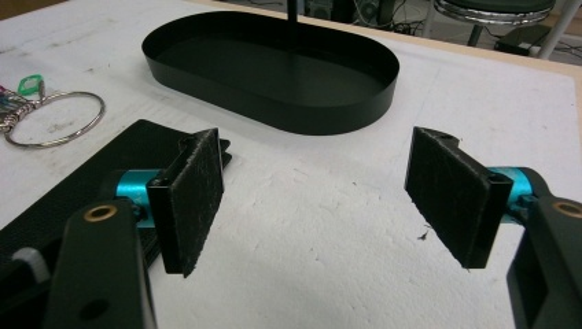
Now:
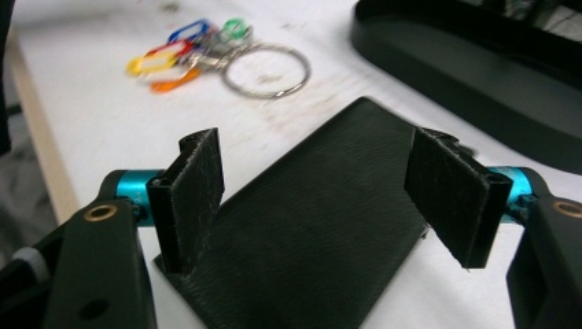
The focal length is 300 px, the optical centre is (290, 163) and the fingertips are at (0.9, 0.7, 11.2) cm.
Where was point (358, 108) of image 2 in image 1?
[135, 130]
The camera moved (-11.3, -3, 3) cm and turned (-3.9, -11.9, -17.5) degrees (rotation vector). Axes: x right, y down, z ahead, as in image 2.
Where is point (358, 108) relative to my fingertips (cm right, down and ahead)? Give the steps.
In image 1: (135, 130)
Lens distortion: small
Corrected for the turn = (135, 130) rotated by (3.9, 11.9, 17.5) degrees = (223, 79)
Disparity in x = 223 - 358 = -135 px
Pixels from centre = 223 - 290 = -67 px
Depth = (focal length * move right - pixels from centre * move ahead) / disparity = (300 * (-11.3) - (-67) * 3) / (-135) = (-3390 - (-201)) / (-135) = -3189 / (-135) = 23.6 cm
Right of the camera = (x - centre x) * depth / focal length = (358 - 290) * 23.6 / 300 = 5.3 cm
Down from the camera = (y - centre y) * depth / focal length = (108 - 163) * 23.6 / 300 = -4.3 cm
From the fingertips = (right, down, depth) - fingertips = (5.3, -4.3, 23.6) - (0.9, 0.7, 11.2) = (4.4, -5.0, 12.4) cm
Between the fingers? no
